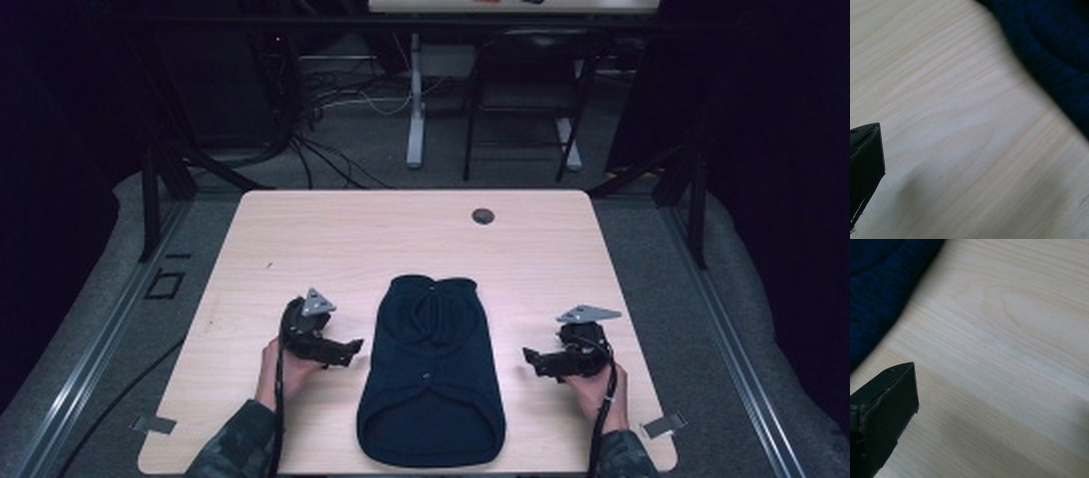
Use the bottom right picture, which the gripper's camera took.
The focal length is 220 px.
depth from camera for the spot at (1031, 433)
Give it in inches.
Estimated at 4.2 inches.

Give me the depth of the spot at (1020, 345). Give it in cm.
Roughly 12.9 centimeters.

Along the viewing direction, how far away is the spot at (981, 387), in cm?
The depth is 12.1 centimeters.

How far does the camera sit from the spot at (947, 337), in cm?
The camera is 14.0 centimeters from the spot at (947, 337).

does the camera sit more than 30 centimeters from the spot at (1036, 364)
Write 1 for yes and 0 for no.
0

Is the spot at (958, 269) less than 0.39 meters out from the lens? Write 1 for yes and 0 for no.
1

